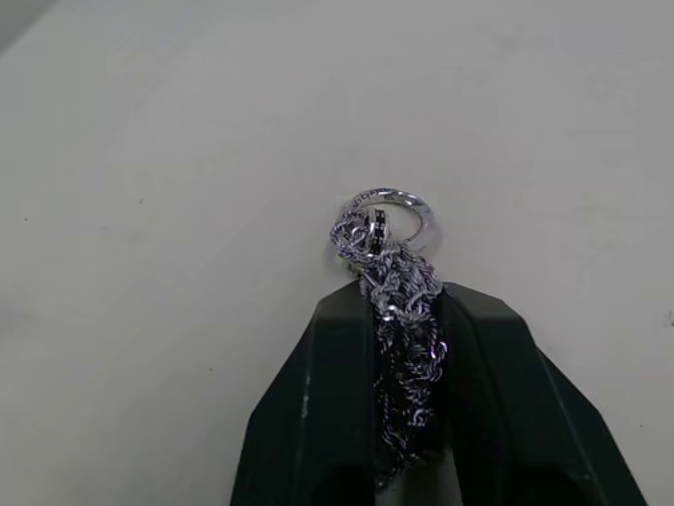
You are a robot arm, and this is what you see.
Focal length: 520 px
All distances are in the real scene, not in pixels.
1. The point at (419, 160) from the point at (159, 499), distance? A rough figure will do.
9 cm
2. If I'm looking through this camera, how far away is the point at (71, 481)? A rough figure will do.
9 cm
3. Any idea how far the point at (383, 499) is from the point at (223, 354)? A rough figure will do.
4 cm
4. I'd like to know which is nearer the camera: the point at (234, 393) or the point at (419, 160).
the point at (234, 393)
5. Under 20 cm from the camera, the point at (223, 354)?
yes
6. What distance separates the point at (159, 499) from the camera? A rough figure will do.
8 cm
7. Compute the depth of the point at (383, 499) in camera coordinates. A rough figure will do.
8 cm
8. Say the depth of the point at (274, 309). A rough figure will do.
10 cm
